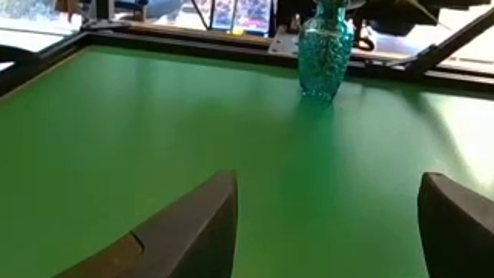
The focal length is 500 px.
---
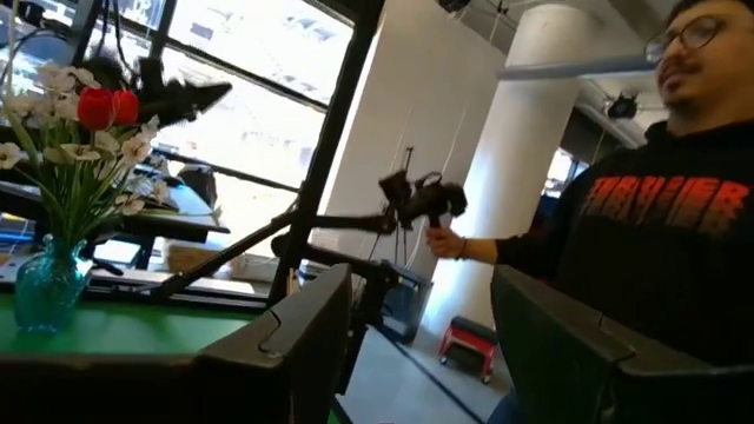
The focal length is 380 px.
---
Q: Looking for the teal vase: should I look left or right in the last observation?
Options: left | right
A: left
